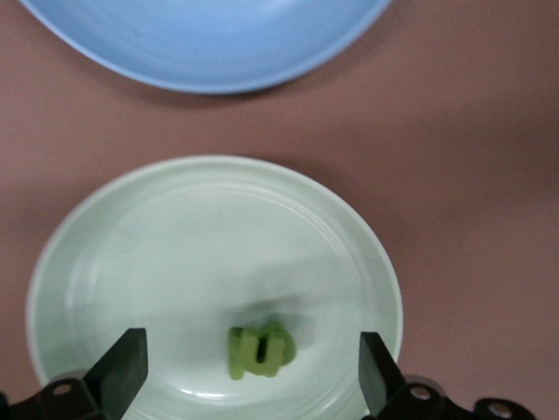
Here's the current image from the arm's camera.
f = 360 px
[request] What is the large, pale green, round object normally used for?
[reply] Serving food
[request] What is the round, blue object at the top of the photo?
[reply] It is a blue plate.
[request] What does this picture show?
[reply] A small green letter-shaped piece sits on a pale green plate between two black gripper fingers, with part of a blue plate beyond it on a brownish-pink surface.
[request] Quick one: depth of the spot at pixel [118, 265]?
[reply] I'd say 0.197 metres.
